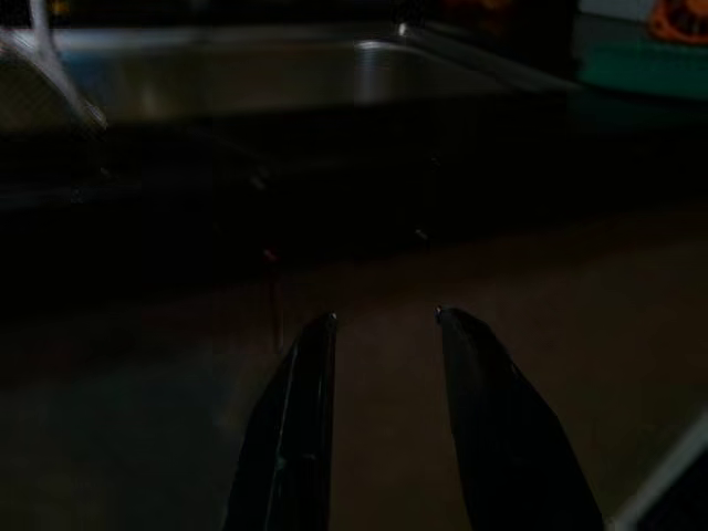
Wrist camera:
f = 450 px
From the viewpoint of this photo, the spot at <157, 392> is 23.9 cm away.
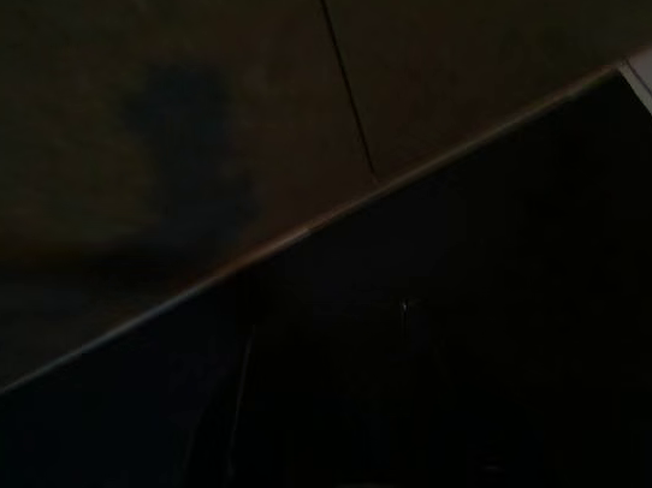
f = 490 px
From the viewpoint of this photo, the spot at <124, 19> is 24.8 cm away.
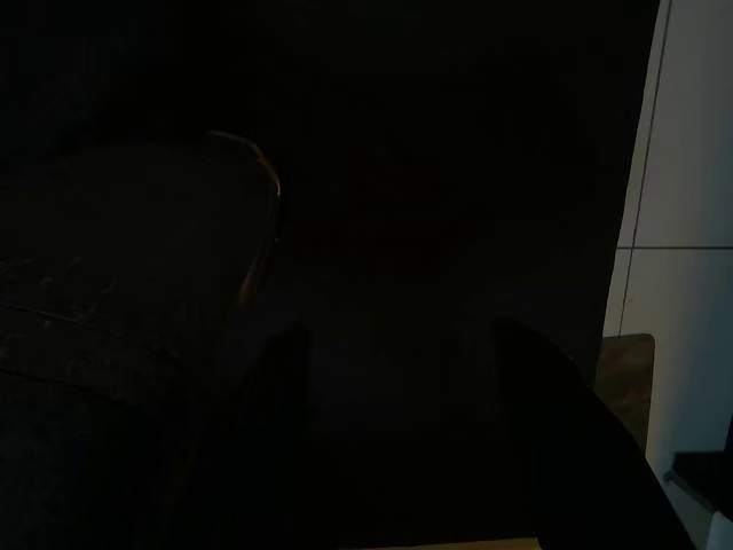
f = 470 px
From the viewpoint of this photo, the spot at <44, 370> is 8.5 cm away.
